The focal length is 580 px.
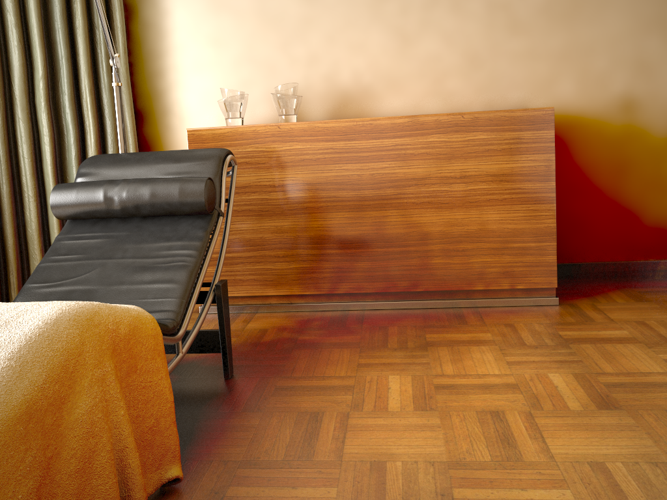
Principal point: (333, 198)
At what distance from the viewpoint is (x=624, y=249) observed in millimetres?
2987

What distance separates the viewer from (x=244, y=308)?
277 cm

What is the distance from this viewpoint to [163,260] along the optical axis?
73.1 inches

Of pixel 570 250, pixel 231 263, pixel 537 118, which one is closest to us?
pixel 537 118

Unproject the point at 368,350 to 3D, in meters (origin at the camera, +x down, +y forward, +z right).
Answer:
(0.58, 2.19, 0.13)

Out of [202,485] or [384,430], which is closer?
[202,485]

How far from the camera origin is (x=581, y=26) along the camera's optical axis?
290cm

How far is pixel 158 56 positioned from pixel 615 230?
8.51ft

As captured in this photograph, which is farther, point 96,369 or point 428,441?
point 428,441

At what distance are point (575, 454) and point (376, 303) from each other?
1.36m

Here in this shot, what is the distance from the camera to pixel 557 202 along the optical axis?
300 centimetres

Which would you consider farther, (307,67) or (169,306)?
(307,67)

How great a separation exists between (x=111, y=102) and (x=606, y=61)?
250 cm

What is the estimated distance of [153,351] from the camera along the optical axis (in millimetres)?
1368

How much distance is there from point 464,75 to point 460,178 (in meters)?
0.67

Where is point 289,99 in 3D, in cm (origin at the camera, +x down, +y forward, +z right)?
(-47, 273, -21)

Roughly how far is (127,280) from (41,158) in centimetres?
130

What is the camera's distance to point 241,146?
106 inches

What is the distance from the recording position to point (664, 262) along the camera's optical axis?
9.74ft

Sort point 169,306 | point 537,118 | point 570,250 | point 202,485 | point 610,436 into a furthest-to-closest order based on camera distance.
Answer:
point 570,250
point 537,118
point 169,306
point 610,436
point 202,485

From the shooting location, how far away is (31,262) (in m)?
2.76

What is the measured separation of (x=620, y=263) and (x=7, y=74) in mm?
3167

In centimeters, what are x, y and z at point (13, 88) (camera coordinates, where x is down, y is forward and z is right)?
(-51, 266, -148)
